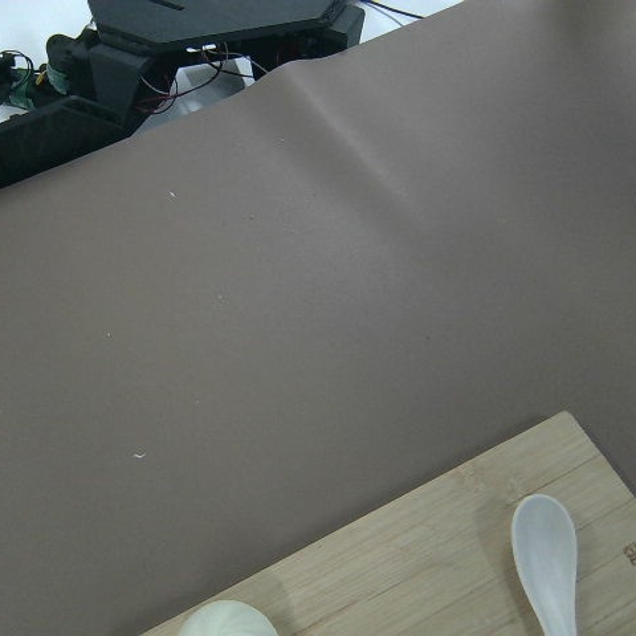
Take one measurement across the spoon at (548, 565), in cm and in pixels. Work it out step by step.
True size ≈ 3.4 cm
Edge pixels: (516, 565), (575, 565)
Apparent size = 575 - 516 = 59 px
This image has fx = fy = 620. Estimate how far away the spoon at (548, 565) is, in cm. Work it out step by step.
Distance from the camera = focal length × true size / apparent size = 620 × 3.4 / 59 = 35.7 cm
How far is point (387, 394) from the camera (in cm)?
42.7
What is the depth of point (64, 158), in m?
0.537
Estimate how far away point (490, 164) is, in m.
0.523
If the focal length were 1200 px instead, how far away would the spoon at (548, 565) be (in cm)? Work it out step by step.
Distance from the camera = focal length × true size / apparent size = 1200 × 3.4 / 59 = 69.2 cm
